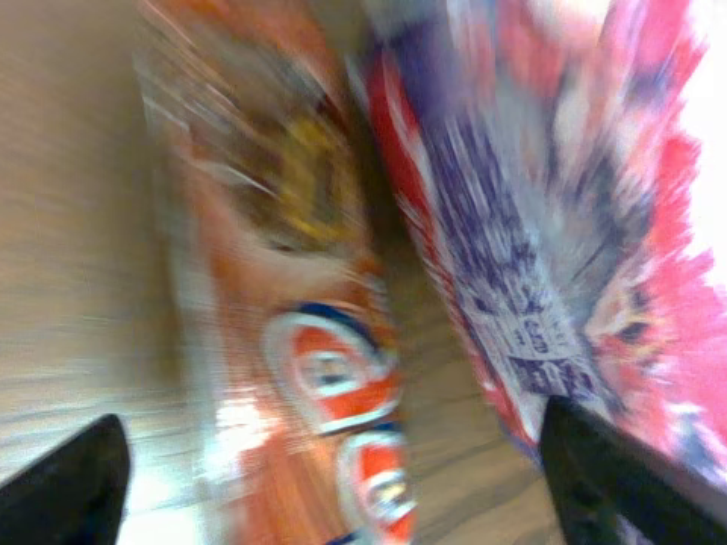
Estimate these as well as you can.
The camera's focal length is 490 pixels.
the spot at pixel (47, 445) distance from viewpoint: 125 millimetres
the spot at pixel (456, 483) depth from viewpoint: 152 millimetres
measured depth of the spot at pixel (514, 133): 108 millimetres
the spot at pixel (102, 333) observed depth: 128 millimetres
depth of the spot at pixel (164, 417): 132 millimetres
